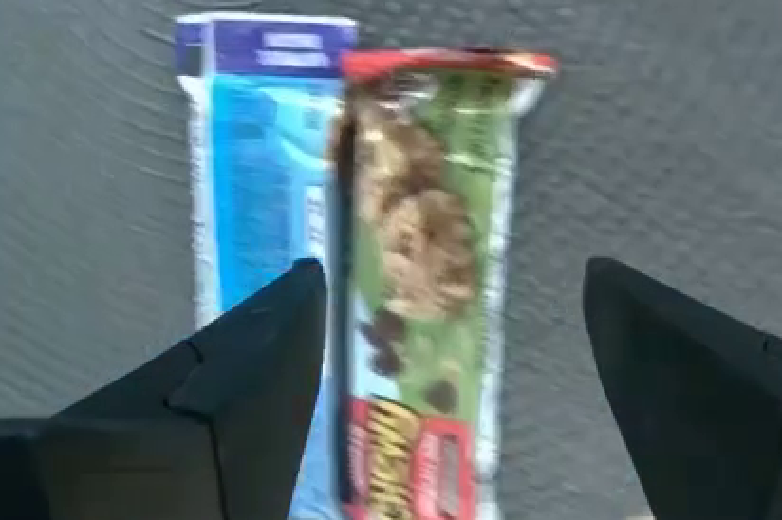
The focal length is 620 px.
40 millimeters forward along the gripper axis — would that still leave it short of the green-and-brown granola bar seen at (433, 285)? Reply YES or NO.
NO
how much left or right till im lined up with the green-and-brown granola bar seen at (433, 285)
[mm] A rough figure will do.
6 millimeters to the left
